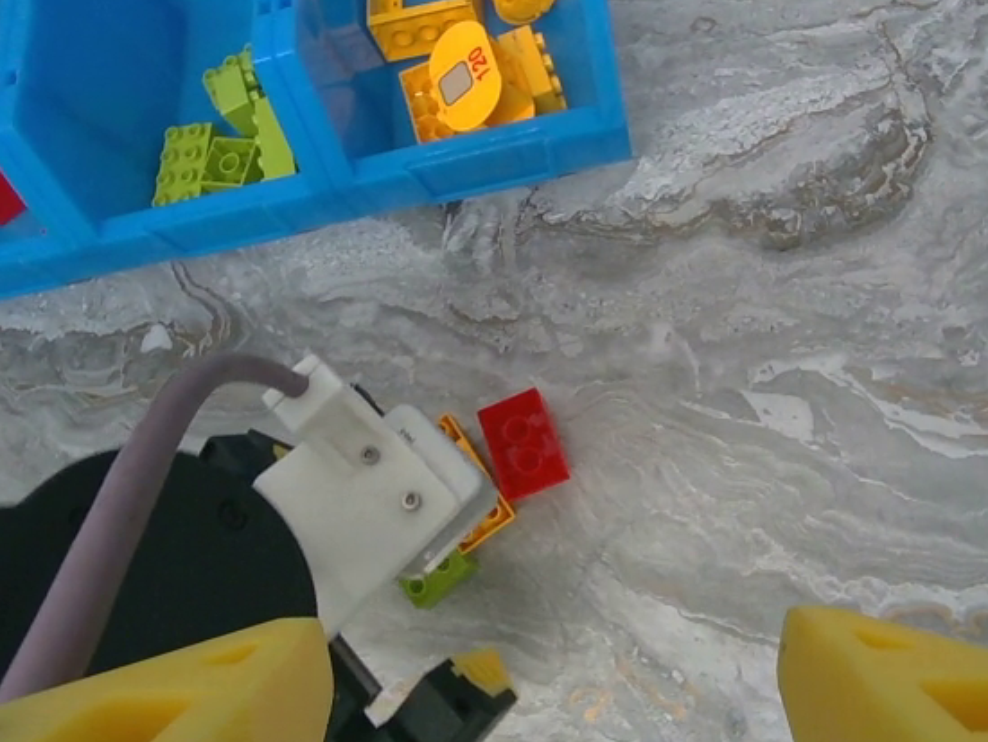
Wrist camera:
### What advance is still needed to bring the fingertips level with the red brick located at (523, 442)? Reply in plain English.
Around 22.0 cm to go.

### lateral offset of the red brick located at (523, 442) from the gripper fingers? Reply in plain English.
Close to 1.0 cm left.

